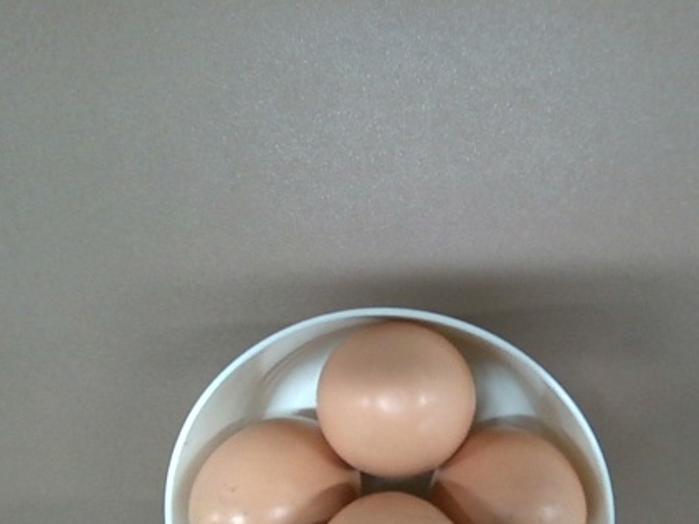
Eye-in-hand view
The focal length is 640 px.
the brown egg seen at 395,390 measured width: 1.6 inches
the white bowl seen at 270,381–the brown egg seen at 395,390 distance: 2.1 inches
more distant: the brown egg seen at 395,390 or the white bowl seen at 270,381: the white bowl
